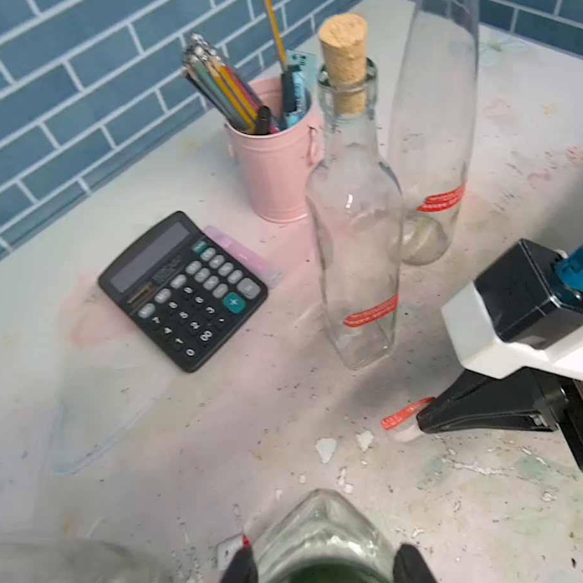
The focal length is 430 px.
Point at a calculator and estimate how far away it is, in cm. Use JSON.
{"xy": [184, 290], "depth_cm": 45.1}
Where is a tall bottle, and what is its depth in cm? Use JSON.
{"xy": [435, 96], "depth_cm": 32.3}
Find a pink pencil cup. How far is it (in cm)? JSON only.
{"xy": [277, 157], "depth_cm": 44.3}
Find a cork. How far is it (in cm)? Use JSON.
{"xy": [346, 30], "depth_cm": 19.6}
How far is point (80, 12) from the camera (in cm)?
48.5
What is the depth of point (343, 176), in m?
0.252
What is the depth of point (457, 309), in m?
0.190
